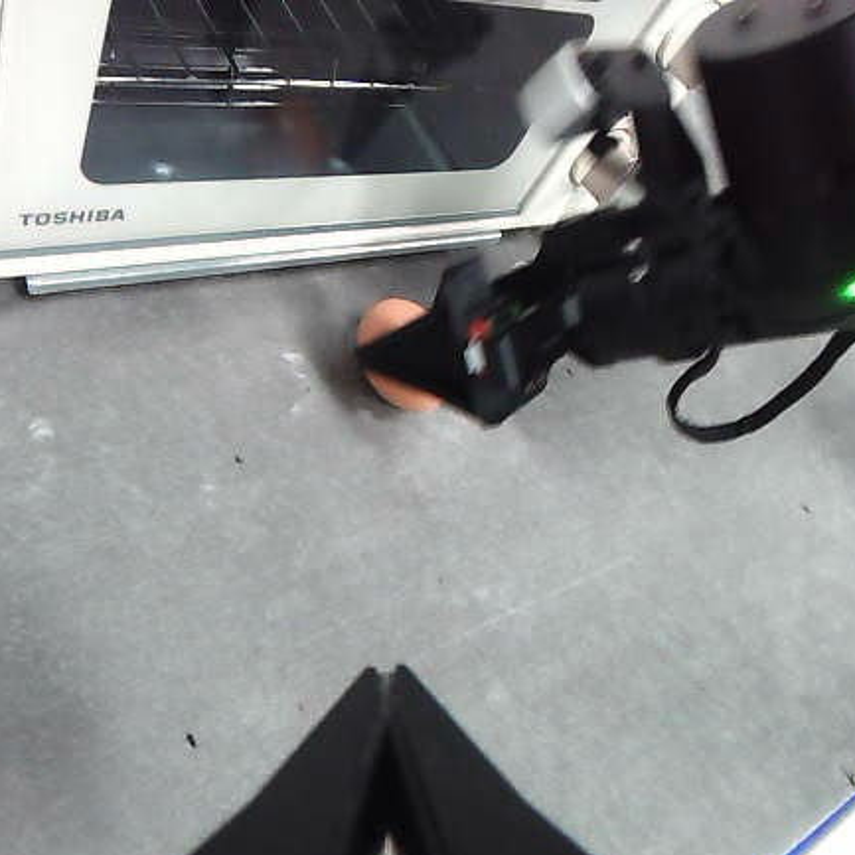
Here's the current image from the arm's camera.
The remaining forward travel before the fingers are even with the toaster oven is 241 mm.
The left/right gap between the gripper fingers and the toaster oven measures 107 mm left.
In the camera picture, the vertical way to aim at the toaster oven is up.
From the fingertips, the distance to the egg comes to 326 mm.
